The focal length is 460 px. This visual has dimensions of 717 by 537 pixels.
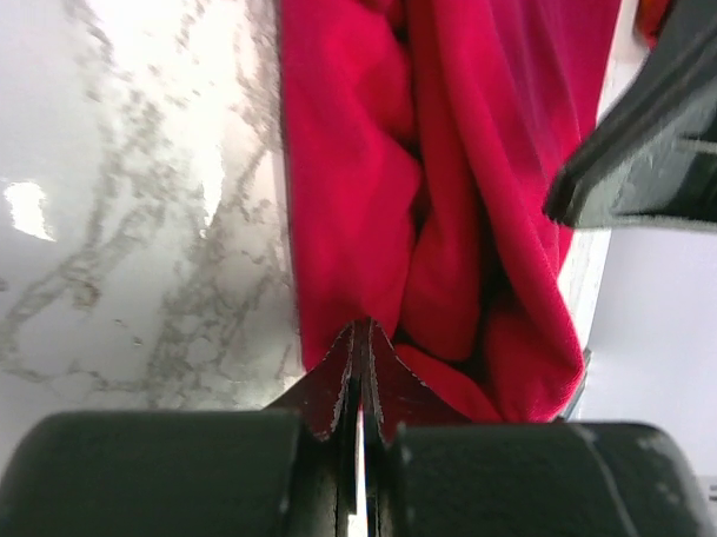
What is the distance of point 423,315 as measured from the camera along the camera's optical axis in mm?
159

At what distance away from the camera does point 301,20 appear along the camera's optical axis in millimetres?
113

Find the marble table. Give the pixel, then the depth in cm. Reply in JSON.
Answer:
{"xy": [30, 207], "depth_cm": 8.0}

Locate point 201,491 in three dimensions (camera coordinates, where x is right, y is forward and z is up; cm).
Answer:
(-1.0, 3.0, -1.5)

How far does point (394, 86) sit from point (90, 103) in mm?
86

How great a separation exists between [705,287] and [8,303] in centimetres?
81.7

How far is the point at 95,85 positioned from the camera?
3.31 inches

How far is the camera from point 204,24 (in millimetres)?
98

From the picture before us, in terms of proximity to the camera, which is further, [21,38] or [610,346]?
[610,346]

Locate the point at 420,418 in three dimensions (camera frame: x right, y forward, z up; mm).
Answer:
(10, 75, -25)

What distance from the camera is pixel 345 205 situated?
0.134 meters

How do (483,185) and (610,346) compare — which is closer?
(483,185)

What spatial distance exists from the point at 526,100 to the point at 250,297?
132mm

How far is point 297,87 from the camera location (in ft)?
0.389

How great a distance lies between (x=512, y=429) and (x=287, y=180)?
106mm

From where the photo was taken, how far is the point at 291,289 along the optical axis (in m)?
0.138

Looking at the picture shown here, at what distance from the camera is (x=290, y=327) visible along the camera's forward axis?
14.1 centimetres

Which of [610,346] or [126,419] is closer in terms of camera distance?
[126,419]
